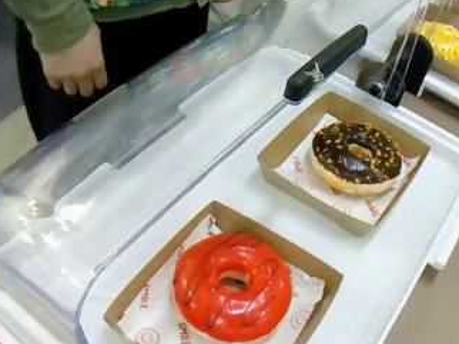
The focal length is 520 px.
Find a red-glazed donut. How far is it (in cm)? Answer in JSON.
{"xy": [233, 317], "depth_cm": 37.3}
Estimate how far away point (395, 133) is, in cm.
55.9
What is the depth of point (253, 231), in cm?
43.5
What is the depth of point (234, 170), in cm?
50.7
